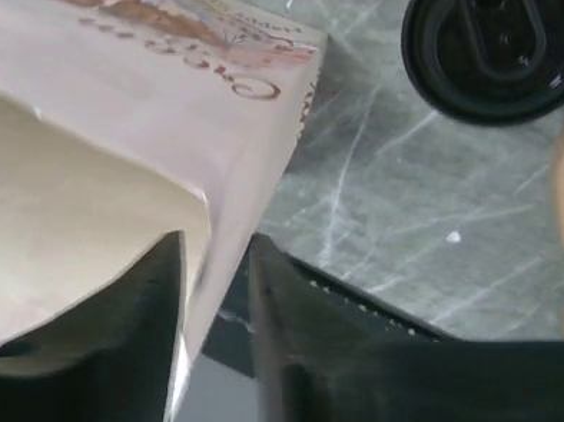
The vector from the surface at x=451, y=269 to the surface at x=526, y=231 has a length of 0.057 meters.
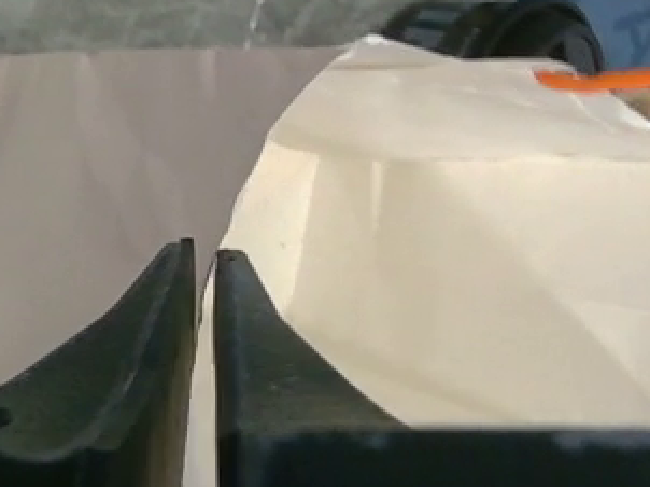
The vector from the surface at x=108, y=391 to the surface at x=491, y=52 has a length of 0.350 meters.
